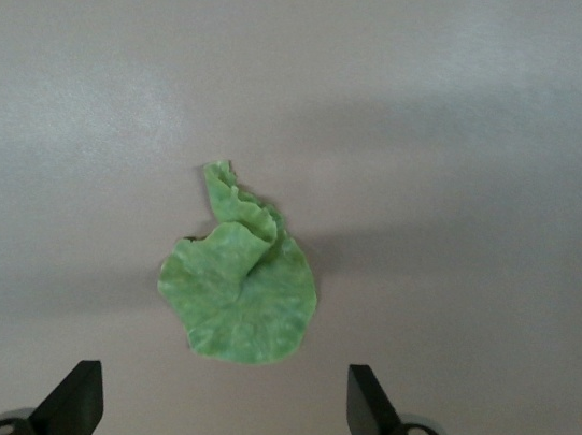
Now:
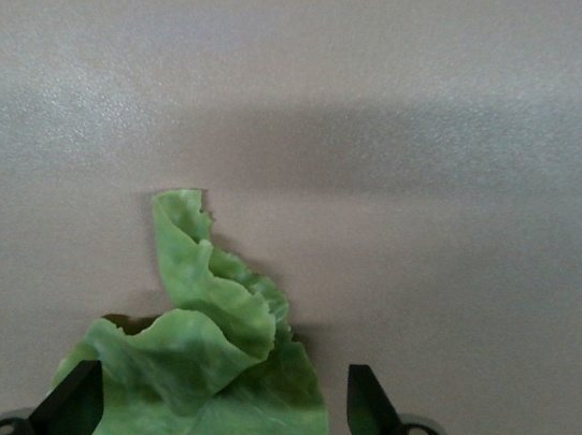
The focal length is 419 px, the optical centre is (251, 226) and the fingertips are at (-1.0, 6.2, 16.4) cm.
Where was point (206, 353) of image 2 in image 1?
[242, 244]
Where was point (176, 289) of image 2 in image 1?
[221, 215]
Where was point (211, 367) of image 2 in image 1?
[245, 252]
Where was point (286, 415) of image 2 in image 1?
[289, 280]
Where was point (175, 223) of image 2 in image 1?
[217, 178]
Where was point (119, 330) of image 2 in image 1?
[193, 243]
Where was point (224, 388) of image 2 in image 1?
[253, 268]
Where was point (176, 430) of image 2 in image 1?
[230, 297]
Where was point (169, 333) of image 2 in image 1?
[220, 236]
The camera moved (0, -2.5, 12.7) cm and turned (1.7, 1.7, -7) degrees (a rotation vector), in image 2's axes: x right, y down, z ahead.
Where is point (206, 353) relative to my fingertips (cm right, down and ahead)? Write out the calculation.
Same point in image 1: (242, 244)
Lens distortion: small
Without the rotation = (242, 244) rotated by (-1.7, -1.7, 7) degrees = (227, 254)
Disparity in y = 254 - 353 = -99 px
Pixels from centre = 254 - 226 = 28 px
Depth = (focal length * move down - pixels from centre * move ahead) / disparity = (419 * (-2.5) - 28 * 12.7) / (-99) = (-1047.5 - 355.6) / (-99) = -1403.1 / (-99) = 14.2 cm
Right of the camera = (x - centre x) * depth / focal length = (206 - 251) * 14.2 / 419 = -1.5 cm
Down from the camera = (y - centre y) * depth / focal length = (353 - 226) * 14.2 / 419 = 4.3 cm
Offset = (right, down, depth) - fingertips = (-1.5, 4.3, 14.2) - (-1.0, 6.2, 16.4) = (-0.5, -1.9, -2.2) cm
Would the fingertips close on that exact spot? no
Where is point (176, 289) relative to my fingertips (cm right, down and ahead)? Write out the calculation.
Same point in image 1: (221, 215)
Lens distortion: small
Without the rotation = (221, 215) rotated by (-1.7, -1.7, 7) degrees = (209, 223)
Disparity in y = 223 - 289 = -66 px
Pixels from centre = 223 - 226 = -3 px
Depth = (focal length * move down - pixels from centre * move ahead) / disparity = (419 * (-2.5) - (-3) * 12.7) / (-66) = (-1047.5 - (-38.1)) / (-66) = -1009.4 / (-66) = 15.3 cm
Right of the camera = (x - centre x) * depth / focal length = (176 - 251) * 15.3 / 419 = -2.7 cm
Down from the camera = (y - centre y) * depth / focal length = (289 - 226) * 15.3 / 419 = 2.3 cm
Offset = (right, down, depth) - fingertips = (-2.7, 2.3, 15.3) - (-1.0, 6.2, 16.4) = (-1.7, -3.9, -1.1) cm
Would the fingertips close on that exact spot? no
